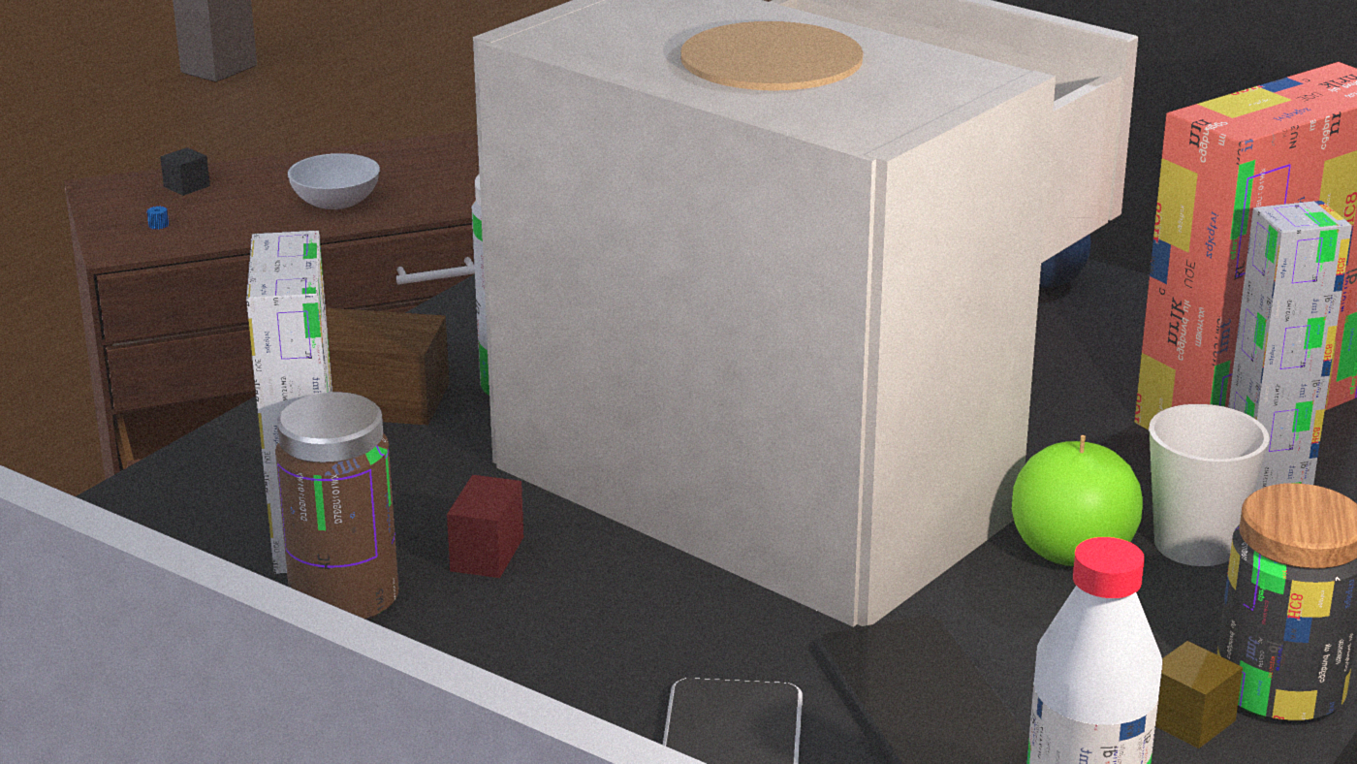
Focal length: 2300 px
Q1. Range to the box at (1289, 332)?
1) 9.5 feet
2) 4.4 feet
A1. 2)

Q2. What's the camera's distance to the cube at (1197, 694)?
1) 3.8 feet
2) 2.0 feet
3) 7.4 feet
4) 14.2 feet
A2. 1)

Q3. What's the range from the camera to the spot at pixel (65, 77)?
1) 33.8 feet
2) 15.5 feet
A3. 2)

